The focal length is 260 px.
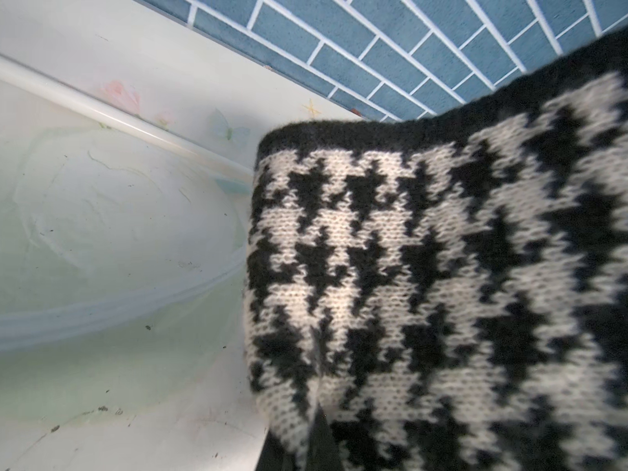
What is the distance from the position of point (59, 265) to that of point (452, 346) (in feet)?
0.716

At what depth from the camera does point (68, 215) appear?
0.168m

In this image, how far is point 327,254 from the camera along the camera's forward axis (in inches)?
4.14

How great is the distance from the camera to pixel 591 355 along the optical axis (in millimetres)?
75

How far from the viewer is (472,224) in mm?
103

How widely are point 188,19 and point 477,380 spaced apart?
0.408m

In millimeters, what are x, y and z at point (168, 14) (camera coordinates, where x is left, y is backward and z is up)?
(164, -302, 232)

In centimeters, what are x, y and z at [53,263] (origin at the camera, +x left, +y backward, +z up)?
(16.3, -15.4, -1.6)

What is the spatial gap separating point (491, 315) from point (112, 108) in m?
0.270

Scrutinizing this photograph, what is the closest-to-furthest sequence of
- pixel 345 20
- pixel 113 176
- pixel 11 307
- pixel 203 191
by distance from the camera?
pixel 11 307, pixel 113 176, pixel 203 191, pixel 345 20

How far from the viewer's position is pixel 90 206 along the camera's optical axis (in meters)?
0.177

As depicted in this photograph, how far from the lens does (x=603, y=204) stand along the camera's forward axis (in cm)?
8.3

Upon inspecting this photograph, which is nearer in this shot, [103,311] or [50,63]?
[103,311]

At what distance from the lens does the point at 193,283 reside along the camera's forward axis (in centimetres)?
20.1

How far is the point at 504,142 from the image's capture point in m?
0.103

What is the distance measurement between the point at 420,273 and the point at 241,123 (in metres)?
0.255

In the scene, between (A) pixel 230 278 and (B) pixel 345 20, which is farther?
(B) pixel 345 20
